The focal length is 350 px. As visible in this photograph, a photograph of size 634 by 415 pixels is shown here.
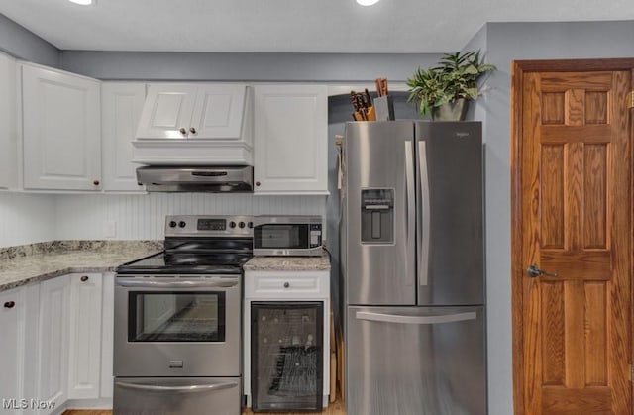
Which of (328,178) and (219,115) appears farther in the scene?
(328,178)

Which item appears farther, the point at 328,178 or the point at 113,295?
the point at 328,178

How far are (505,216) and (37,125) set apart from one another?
302 centimetres

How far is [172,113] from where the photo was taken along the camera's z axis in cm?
235

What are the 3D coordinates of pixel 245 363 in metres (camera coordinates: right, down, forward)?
(-0.45, 0.98, 2.18)

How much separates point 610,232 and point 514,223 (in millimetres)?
554

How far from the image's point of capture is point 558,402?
6.77 ft

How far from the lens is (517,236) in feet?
6.79

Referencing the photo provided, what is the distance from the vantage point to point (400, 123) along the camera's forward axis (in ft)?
6.52

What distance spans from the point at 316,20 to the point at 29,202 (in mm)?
2382

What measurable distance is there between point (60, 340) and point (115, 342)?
33cm

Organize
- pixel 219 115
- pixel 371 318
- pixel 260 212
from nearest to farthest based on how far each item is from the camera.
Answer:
pixel 371 318 < pixel 219 115 < pixel 260 212

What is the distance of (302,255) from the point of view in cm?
248

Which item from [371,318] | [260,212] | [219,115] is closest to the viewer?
[371,318]

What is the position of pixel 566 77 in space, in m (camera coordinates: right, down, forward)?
(1.49, -0.78, 2.07)

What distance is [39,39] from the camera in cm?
235

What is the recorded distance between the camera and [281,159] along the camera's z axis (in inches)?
98.0

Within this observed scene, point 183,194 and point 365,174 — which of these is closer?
point 365,174

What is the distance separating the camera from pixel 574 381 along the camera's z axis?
2.05 meters

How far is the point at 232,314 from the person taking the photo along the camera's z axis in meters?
2.11

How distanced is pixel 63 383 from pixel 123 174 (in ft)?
4.56

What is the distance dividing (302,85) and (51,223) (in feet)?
7.31

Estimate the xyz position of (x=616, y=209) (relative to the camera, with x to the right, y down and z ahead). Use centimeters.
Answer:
(178, 1, 205)
